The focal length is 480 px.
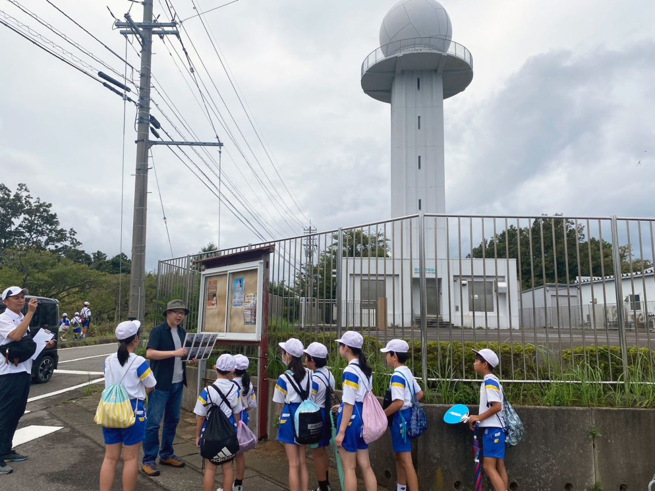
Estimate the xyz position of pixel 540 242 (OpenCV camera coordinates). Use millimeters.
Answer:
(2542, -34, 5742)

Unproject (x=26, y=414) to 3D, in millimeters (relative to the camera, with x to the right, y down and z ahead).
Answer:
(-5057, 2844, 8070)

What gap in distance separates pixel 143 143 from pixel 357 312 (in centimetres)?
688

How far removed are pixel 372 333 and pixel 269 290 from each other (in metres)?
1.82

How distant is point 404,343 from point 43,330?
433cm

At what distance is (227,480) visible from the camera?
4.52 meters

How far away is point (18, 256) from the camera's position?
3362cm

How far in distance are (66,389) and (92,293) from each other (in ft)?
93.1

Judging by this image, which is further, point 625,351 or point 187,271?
point 187,271

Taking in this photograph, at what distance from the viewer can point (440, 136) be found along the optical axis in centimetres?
2866

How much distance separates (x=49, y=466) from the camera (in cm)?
550

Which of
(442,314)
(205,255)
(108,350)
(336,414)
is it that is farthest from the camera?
(108,350)

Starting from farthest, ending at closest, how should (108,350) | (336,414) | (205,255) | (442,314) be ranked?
1. (108,350)
2. (205,255)
3. (442,314)
4. (336,414)

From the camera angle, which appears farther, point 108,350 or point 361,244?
point 108,350

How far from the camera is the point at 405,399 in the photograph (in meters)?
4.59

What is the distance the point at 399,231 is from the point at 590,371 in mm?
2725

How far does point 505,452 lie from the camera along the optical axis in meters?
4.84

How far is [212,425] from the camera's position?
14.4ft

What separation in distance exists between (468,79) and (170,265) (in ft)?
88.8

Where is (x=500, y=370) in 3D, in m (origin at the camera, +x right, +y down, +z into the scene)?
(2.01, 1.45, 5.59)

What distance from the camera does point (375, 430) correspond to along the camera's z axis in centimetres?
427

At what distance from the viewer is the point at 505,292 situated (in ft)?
18.7

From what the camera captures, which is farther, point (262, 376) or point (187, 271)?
point (187, 271)
